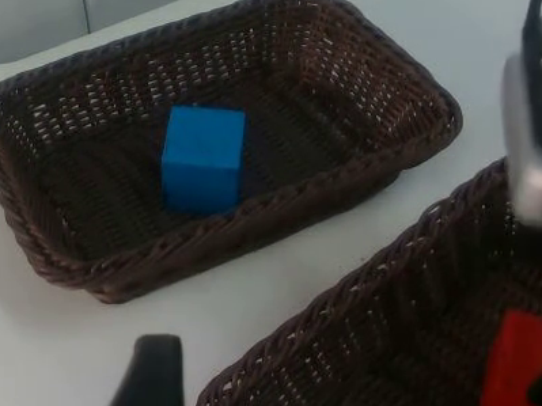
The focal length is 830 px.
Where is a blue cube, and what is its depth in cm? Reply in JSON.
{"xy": [203, 158], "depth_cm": 52.1}
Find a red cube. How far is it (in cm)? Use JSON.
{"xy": [526, 384], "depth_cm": 41.1}
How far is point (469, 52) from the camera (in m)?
0.68
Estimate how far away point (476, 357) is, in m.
0.47
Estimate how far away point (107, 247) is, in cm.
54.2
